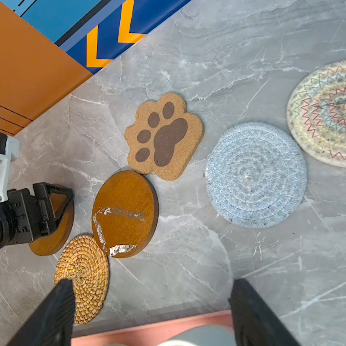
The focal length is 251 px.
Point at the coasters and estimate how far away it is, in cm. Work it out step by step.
Pixel: (256, 176)
Edge pixels: (227, 220), (285, 132)
Size in the image = sqrt((285 - 227)^2 + (220 - 132)^2) = 105 px
Physical size ≈ 10.7 cm
Distance = focal length * physical size / size in the image = 251 * 10.7 / 105 = 25.6 cm
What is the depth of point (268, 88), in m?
0.29
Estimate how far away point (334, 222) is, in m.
0.23
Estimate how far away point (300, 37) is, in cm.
29.2
